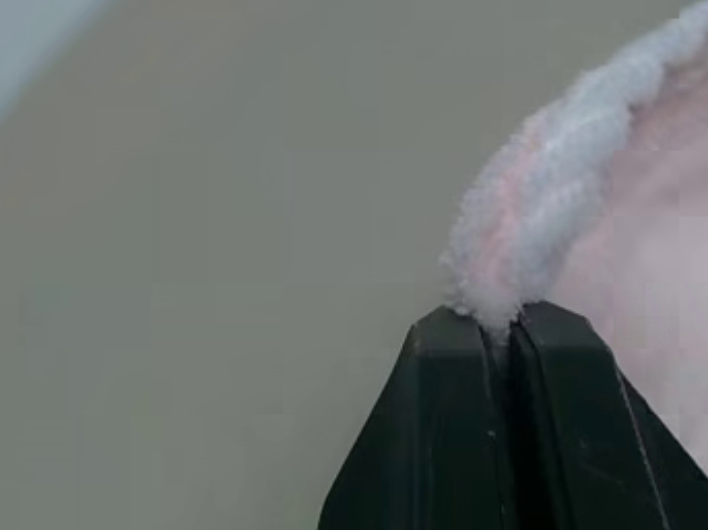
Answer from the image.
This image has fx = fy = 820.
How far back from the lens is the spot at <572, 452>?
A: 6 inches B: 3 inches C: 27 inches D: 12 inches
B
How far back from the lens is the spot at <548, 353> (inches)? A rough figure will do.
3 inches
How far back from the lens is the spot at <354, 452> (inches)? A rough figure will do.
3 inches
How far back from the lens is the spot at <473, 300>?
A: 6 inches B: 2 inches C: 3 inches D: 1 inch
C
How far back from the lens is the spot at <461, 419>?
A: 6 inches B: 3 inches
B
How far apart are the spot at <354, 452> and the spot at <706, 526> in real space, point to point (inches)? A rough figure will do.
1 inch
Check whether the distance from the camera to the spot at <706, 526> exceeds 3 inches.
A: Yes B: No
B
